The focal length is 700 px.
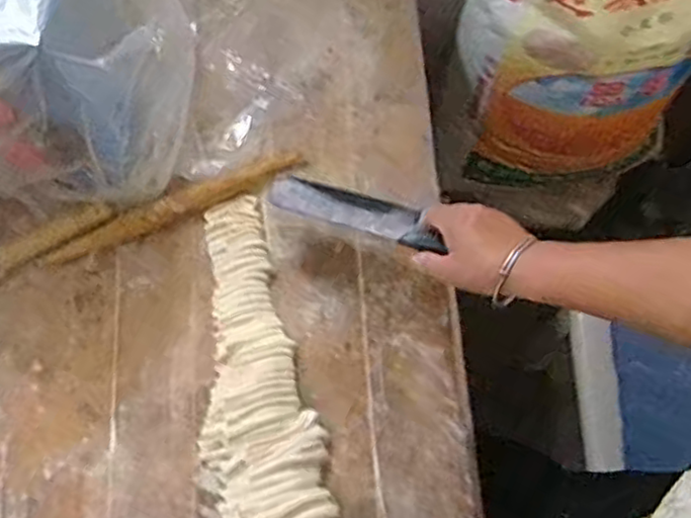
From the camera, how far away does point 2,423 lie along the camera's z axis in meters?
0.680

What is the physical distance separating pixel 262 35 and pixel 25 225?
0.366 m

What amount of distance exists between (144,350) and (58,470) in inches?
5.48

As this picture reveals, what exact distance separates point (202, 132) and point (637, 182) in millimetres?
852

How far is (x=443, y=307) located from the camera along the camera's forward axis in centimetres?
74.0

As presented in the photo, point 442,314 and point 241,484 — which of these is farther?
point 442,314

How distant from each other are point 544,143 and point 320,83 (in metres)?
0.377

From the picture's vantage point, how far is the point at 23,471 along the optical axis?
66.5 centimetres

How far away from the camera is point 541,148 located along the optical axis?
1048 millimetres

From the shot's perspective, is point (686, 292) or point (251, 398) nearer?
point (686, 292)

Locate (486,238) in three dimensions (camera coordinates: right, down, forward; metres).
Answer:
(0.119, -0.018, 0.596)

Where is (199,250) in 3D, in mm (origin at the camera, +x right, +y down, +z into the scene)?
(-158, -9, 753)

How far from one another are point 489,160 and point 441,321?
17.67 inches

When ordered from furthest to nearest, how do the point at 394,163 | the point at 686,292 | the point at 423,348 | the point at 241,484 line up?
the point at 394,163 > the point at 423,348 > the point at 241,484 > the point at 686,292

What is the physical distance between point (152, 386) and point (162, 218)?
0.182 m

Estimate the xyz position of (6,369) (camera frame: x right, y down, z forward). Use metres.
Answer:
(-0.343, 0.112, 0.696)

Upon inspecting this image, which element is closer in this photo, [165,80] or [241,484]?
[241,484]

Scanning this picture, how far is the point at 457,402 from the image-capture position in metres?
0.706

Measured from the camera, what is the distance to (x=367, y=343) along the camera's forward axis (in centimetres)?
72.5

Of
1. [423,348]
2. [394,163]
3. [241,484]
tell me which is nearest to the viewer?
[241,484]

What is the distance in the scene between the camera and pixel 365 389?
70.7cm

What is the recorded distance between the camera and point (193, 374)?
27.63 inches

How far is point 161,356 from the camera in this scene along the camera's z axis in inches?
27.94
